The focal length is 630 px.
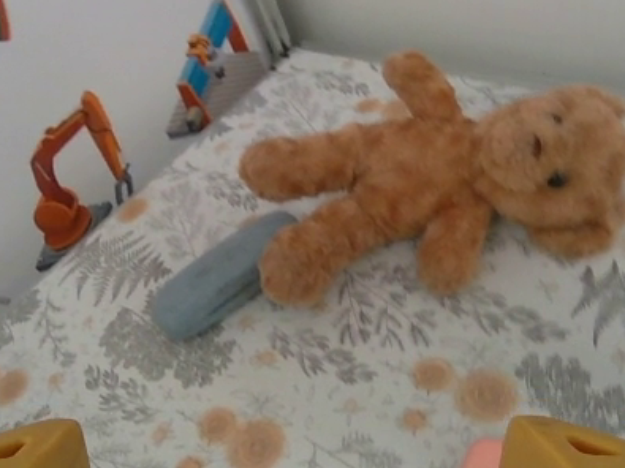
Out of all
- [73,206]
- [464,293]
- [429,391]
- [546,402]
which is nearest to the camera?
[546,402]

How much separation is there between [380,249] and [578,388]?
0.674ft

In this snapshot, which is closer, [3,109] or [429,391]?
[429,391]

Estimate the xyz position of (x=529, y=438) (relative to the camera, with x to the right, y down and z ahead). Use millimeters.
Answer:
(30, 28, 86)

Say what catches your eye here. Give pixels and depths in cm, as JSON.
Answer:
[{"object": "grey pouch", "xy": [220, 275], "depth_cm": 56.0}]

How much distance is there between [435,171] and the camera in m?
0.513

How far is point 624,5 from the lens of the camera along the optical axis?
23.24 inches

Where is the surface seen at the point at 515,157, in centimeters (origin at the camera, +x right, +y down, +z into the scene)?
(15.0, -5.7, 46.6)

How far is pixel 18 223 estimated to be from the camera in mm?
744

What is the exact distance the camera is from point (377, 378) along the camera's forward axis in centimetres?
48.0

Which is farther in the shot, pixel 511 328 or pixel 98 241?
pixel 98 241

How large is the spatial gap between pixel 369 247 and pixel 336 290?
48mm

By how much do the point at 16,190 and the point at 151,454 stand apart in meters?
0.396

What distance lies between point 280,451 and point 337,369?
7.7cm

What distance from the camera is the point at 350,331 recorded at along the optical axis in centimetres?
51.9

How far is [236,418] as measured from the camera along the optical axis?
496 mm

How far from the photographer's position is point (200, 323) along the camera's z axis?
1.820 feet

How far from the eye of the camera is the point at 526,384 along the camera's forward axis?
0.440m
